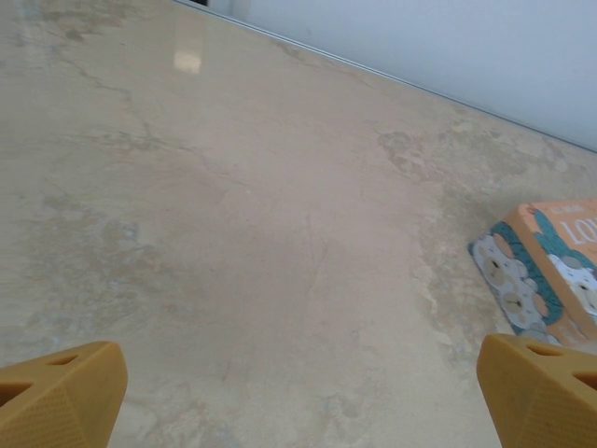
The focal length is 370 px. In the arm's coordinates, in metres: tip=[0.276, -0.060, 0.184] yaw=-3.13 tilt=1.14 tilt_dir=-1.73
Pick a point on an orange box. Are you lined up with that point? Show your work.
Orange box: at (535, 259)
Spot straight below the gripper: (210, 440)
Gap right in the image: about 0.259 m
Gap up in the image: about 0.143 m
Image right, in the arm's axes = (cos(yaw), sin(yaw)) = (cos(-3.13), sin(-3.13)) = (-1.000, -0.012)
Image up, in the arm's axes = (-sin(yaw), cos(yaw)) = (0.012, -1.000)
Move = gap right * image right + gap up * image up = 0.259 * (-1.000, -0.012) + 0.143 * (0.012, -1.000) = (-0.257, -0.146) m
New position = tip + move = (0.276, -0.060) + (-0.257, -0.146) = (0.019, -0.206) m
Distance to move = sqrt((-0.257)^2 + (-0.146)^2) = 0.296 m
Lined up (within 0.02 m)? 0.296 >= 0.02, so no
